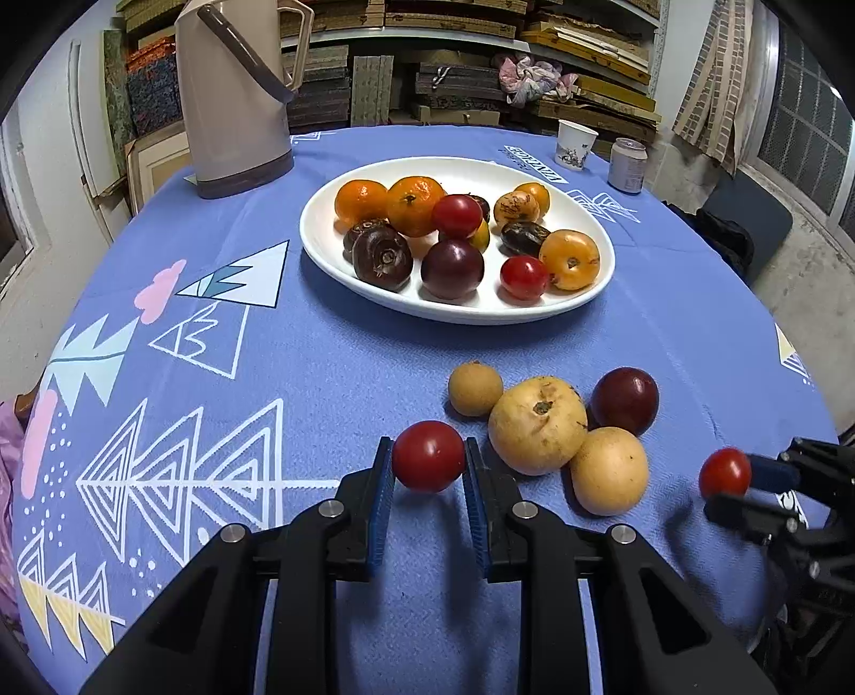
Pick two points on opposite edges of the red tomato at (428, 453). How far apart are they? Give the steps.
Actual size ≈ 2.6 cm
Opposite edges: (428, 421), (428, 492)
Size in the image = 492 - 421 = 71 px
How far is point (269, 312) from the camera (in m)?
0.21
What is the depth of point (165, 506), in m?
0.12
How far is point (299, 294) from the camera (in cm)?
22.2
